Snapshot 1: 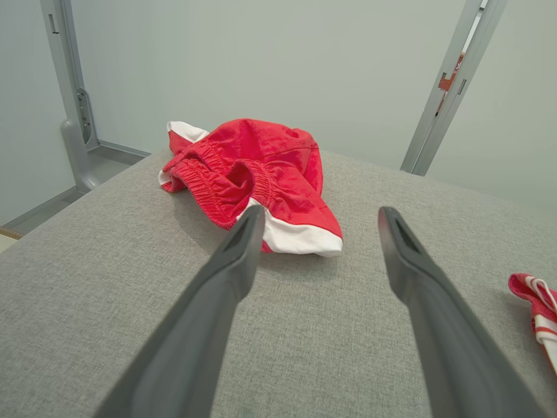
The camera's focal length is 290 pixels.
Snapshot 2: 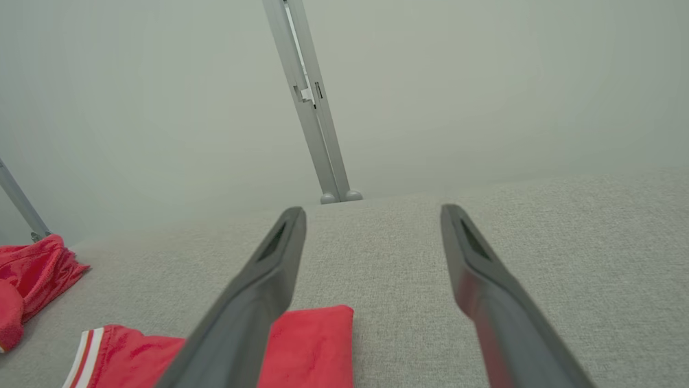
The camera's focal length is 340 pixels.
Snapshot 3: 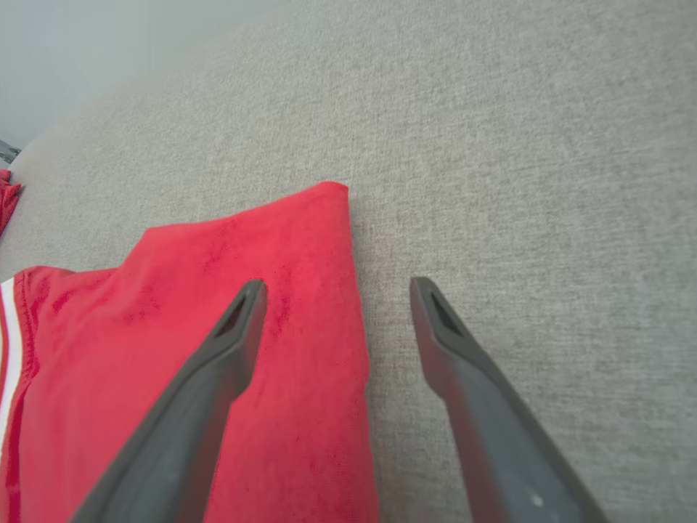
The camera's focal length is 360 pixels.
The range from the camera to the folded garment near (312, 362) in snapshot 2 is 22.6 cm.
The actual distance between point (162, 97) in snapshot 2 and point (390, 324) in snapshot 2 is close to 80.1 cm.
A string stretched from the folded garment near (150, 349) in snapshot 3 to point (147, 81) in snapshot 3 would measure 33.0 cm.
